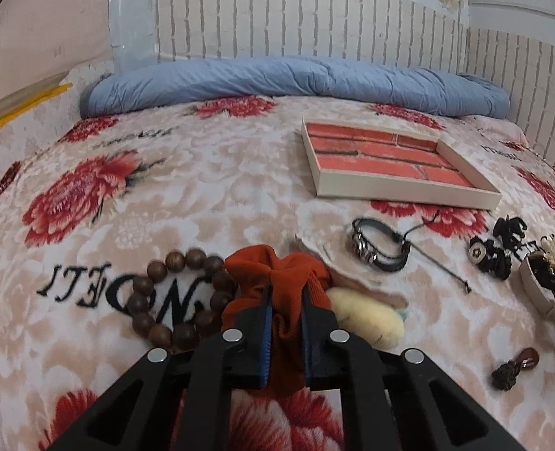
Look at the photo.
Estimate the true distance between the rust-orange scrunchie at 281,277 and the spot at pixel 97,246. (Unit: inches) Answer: 9.0 inches.
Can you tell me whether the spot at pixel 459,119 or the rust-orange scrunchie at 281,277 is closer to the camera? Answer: The rust-orange scrunchie at 281,277.
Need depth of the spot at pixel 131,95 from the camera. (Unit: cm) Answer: 69.3 centimetres.
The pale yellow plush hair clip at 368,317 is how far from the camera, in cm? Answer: 12.7 centimetres.
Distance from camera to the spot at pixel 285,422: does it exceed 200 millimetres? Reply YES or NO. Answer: NO.
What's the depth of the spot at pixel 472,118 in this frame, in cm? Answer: 74.6 centimetres.
